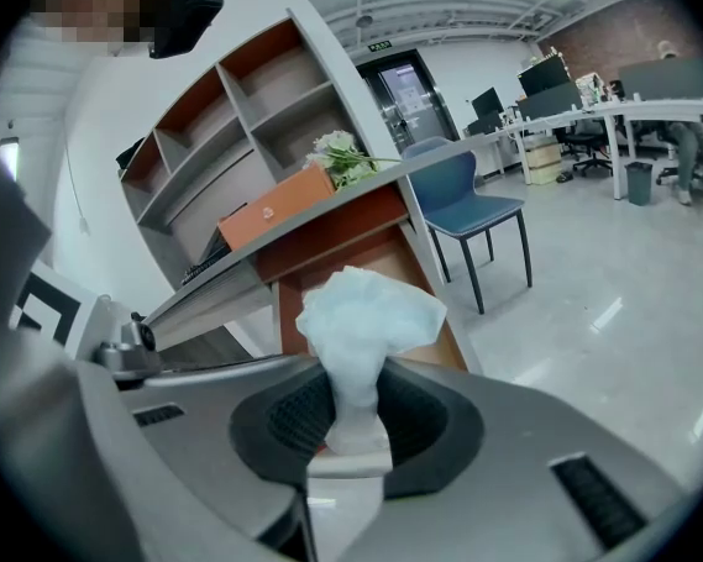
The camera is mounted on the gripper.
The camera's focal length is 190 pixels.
Is it the case that the orange box located at (277, 210) is closer to the camera than the point at (305, 347)? If it isn't there, say "n/a".
Nope.
How far off is the crumpled white tissue located at (362, 316) from the point at (451, 132)? Report lengths in mm. Roughly is fine. Tell me briefly. If it isn't there, say "n/a".
Around 3656 millimeters.
